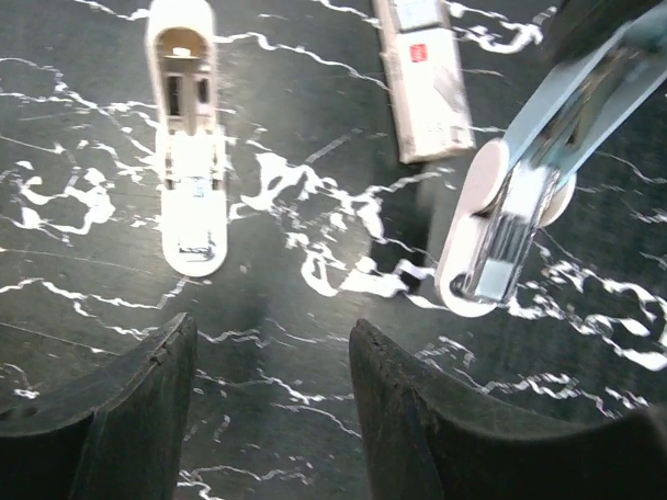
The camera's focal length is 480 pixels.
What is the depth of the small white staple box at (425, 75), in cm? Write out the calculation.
Real size ~ 3.2 cm
Endpoints: (388, 82), (461, 70)
Size in the image = sqrt((461 - 388)**2 + (82 - 70)**2) = 74 px
Depth = focal length * real size / size in the image = 480 * 3.2 / 74 = 20.8 cm
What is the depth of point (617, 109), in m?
0.139
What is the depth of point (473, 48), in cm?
23.5
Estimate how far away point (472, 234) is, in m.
0.177
